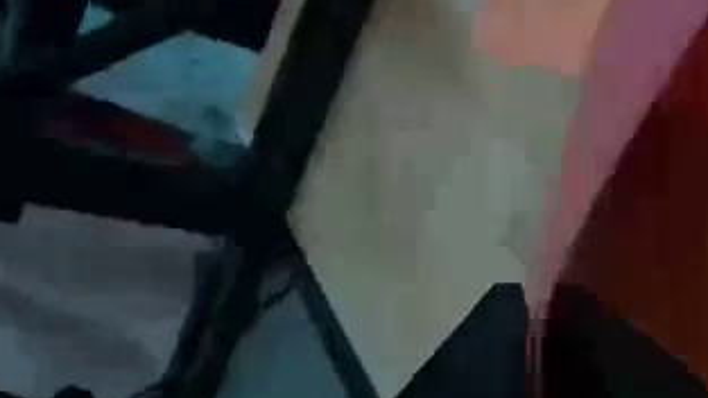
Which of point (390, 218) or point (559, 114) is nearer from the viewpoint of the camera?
point (559, 114)

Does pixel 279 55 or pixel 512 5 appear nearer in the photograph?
pixel 512 5

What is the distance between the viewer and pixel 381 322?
1.381 ft

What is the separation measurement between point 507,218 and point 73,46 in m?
0.289

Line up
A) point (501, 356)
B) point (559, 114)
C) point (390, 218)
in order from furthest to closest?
point (390, 218), point (559, 114), point (501, 356)

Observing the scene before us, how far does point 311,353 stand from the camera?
1.604ft

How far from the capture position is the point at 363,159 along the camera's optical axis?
477mm

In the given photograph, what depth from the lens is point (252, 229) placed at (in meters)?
0.560

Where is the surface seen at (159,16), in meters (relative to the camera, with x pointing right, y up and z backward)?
(-0.118, 0.113, -0.469)

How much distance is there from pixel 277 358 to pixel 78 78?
228 mm

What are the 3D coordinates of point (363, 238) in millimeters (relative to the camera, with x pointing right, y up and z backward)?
(7, -24, -458)

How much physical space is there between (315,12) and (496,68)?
183mm

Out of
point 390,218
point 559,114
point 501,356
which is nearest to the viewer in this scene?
point 501,356

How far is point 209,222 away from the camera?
548 millimetres

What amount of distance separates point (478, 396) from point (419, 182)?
346 millimetres

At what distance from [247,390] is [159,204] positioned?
155mm

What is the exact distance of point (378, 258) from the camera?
437mm

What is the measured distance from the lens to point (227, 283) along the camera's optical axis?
0.577 m

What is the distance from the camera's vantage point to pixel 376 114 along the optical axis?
1.540 ft

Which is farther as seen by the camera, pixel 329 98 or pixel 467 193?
pixel 329 98

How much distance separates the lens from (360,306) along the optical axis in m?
0.446

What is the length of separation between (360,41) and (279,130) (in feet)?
0.288

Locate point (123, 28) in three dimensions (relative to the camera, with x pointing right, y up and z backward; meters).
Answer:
(-0.138, 0.104, -0.466)
